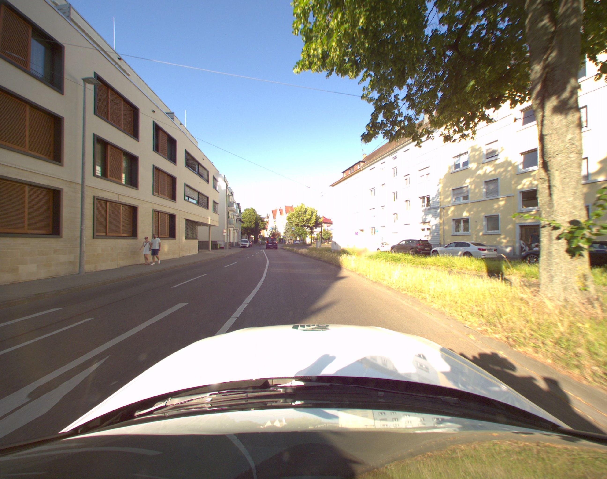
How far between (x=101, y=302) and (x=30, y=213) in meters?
6.20

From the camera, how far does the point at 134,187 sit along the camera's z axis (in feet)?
45.4

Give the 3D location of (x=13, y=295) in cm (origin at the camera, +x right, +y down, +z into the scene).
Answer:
(-845, 163, 653)

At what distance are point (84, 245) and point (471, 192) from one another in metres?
27.1

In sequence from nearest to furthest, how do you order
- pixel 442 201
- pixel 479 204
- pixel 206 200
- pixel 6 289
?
pixel 6 289 < pixel 479 204 < pixel 442 201 < pixel 206 200

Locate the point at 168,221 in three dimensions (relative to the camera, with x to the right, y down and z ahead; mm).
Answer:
(-11029, -1330, 17958)

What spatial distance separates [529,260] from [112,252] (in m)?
22.9

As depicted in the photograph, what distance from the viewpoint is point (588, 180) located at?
13.6 m

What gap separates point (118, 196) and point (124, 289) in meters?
7.46

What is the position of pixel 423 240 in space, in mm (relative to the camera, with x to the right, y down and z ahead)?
(10772, 189, 21065)

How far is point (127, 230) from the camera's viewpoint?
13.6 meters

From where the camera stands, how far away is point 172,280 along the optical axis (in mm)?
9347

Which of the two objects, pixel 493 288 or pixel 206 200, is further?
pixel 206 200

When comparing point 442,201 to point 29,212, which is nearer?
point 29,212

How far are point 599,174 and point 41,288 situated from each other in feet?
88.5

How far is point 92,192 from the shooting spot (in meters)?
11.0

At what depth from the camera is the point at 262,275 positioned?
10.0 meters

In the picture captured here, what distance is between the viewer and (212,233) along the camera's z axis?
36.6m

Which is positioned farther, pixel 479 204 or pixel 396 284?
pixel 479 204

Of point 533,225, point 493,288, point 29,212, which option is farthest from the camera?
point 533,225

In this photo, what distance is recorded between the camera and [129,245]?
13.4 meters

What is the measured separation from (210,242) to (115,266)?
1795 centimetres

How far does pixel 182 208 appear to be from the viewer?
19.8m
